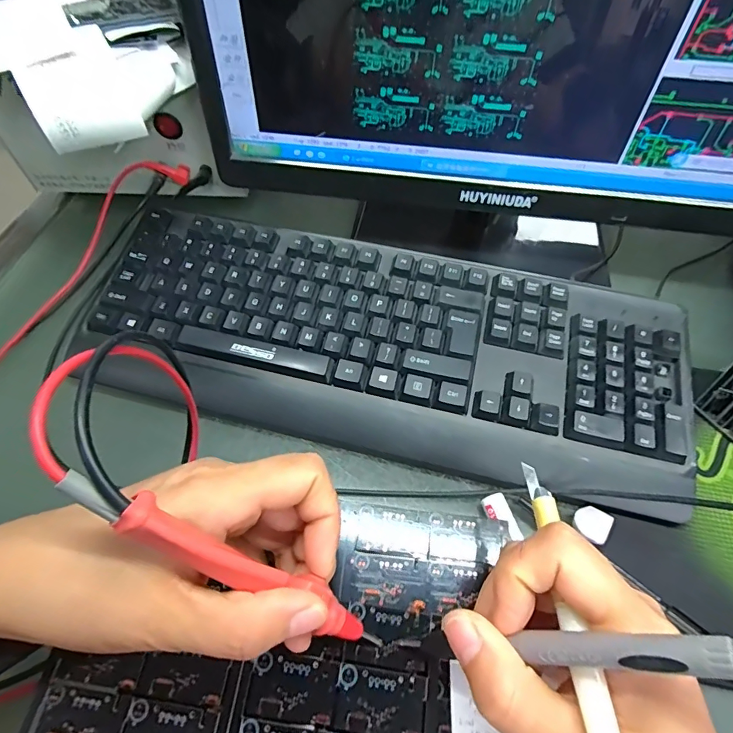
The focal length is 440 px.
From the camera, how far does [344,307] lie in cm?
32.6

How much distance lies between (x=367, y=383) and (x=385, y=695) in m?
0.173

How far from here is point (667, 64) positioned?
10.26 inches

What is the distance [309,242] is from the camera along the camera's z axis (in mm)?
353

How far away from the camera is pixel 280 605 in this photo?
0.153m

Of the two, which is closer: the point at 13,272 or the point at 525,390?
the point at 525,390

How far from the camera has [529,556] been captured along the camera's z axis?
0.515 feet

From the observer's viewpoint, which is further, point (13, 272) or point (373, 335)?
point (13, 272)

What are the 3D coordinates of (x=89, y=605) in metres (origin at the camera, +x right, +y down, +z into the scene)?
(-0.090, 0.078, 0.143)

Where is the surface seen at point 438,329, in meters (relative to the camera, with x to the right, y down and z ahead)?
(0.052, -0.027, 0.318)

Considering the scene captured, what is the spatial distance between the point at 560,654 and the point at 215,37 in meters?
0.376

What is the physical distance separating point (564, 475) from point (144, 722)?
25.4cm

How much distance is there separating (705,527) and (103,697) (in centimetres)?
34.9

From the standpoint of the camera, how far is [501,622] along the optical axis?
0.159 meters

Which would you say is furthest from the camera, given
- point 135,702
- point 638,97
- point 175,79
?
point 175,79

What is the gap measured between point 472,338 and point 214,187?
11.21 inches

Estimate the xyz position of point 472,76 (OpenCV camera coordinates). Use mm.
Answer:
(68, -185, 281)

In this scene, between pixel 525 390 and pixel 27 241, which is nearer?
pixel 525 390

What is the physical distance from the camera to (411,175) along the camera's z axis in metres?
0.337

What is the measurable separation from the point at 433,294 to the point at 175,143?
10.36 inches

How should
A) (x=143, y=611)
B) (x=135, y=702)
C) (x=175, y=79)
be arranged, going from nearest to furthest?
1. (x=143, y=611)
2. (x=135, y=702)
3. (x=175, y=79)

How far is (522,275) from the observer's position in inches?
13.30

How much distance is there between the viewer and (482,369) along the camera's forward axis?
311 mm
